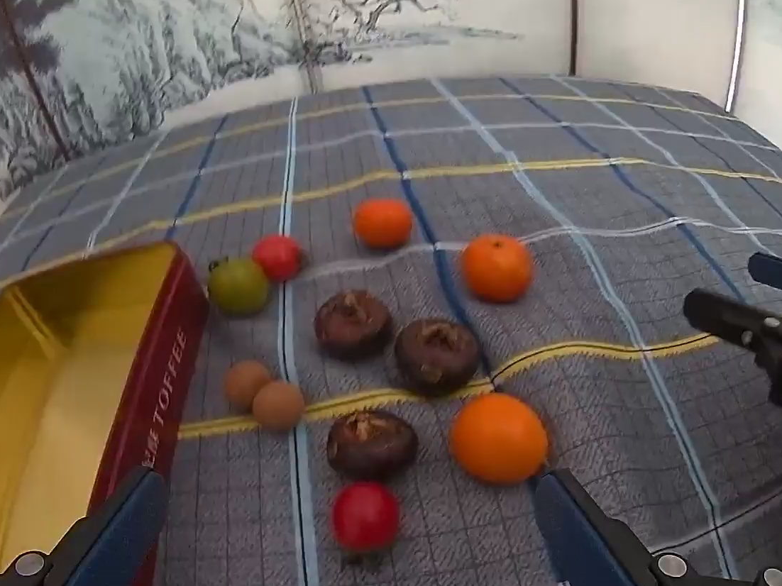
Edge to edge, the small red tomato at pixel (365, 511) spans 25 mm.
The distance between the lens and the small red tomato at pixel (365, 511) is 149 mm.
